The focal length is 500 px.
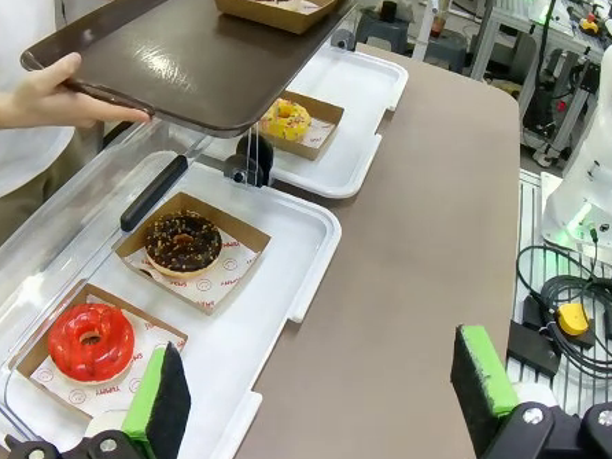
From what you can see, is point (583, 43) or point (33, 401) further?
point (583, 43)

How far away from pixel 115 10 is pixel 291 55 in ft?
0.792

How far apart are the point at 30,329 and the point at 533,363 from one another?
0.713 meters

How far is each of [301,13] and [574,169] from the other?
682 millimetres

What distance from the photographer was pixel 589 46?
186.4 cm

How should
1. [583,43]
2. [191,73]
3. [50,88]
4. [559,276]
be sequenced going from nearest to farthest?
1. [50,88]
2. [191,73]
3. [559,276]
4. [583,43]

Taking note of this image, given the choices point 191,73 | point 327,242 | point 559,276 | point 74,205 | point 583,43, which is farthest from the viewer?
point 583,43

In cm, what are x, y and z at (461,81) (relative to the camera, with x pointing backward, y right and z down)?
(-104.3, 35.2, -32.4)

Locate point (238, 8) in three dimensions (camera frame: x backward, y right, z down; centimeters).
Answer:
(-59.5, -8.5, -28.4)

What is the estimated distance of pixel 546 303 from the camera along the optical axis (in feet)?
2.646

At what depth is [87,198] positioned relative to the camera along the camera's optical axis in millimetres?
401

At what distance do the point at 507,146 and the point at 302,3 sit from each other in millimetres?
501

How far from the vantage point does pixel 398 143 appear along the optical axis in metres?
0.833

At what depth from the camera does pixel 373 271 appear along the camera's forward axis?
2.086 ft

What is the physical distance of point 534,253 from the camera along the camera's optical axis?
92.1 centimetres

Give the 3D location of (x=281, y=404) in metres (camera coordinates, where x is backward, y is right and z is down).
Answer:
(-0.495, -0.023, 0.181)

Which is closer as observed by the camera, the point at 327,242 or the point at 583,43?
the point at 327,242

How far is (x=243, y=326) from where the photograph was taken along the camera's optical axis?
0.541m

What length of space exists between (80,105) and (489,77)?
267.3cm

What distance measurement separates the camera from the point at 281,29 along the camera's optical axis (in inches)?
23.56

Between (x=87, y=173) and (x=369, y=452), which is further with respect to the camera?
(x=369, y=452)

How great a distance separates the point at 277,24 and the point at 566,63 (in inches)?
97.85

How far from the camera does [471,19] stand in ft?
11.207
